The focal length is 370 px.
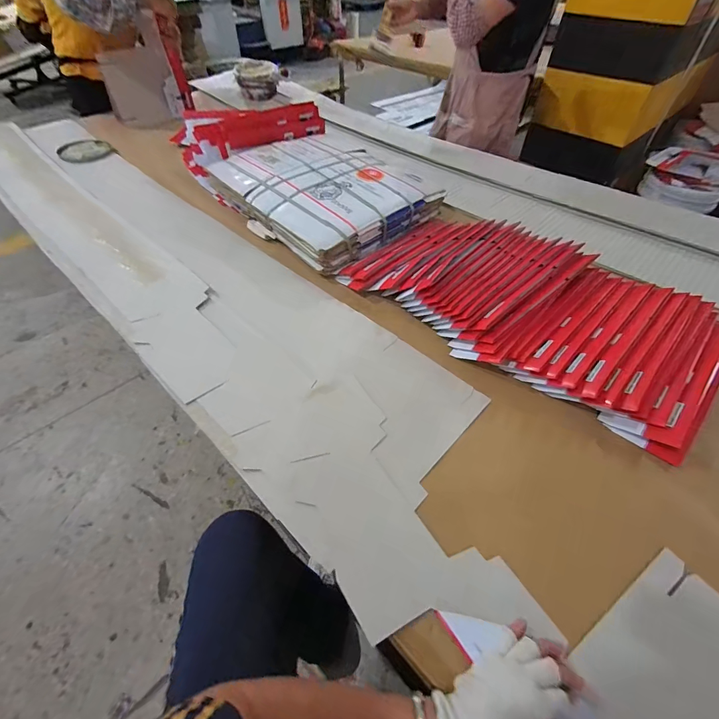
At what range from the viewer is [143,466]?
1.345 meters

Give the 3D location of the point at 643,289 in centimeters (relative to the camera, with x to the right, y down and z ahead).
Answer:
(57.1, -14.2, 74.2)

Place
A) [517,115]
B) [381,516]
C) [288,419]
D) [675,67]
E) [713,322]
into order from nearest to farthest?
1. [381,516]
2. [288,419]
3. [713,322]
4. [517,115]
5. [675,67]

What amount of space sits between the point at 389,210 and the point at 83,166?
1.143 meters

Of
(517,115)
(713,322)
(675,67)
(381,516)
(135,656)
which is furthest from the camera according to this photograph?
(675,67)

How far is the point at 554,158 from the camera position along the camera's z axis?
196.5cm

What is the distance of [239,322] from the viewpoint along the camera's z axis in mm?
748

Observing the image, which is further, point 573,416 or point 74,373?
point 74,373

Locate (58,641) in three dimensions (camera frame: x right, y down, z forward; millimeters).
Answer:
(-812, 759, 1010)

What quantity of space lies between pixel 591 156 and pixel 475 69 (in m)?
0.998

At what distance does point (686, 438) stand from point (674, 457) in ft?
0.110

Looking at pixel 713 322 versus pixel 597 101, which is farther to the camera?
pixel 597 101

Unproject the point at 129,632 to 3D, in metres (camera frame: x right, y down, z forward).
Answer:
(-0.628, 0.745, 1.025)

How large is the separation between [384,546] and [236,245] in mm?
734

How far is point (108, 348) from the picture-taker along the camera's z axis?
172.8 centimetres

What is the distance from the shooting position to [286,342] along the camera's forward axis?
711mm

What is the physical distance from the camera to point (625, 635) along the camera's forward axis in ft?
1.391

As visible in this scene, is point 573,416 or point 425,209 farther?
point 425,209

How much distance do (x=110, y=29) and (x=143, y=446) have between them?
4.901 ft

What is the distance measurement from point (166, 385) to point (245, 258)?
357 millimetres

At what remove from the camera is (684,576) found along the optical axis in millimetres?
460

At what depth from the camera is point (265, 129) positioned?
1.126 meters

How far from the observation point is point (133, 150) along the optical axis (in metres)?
1.655
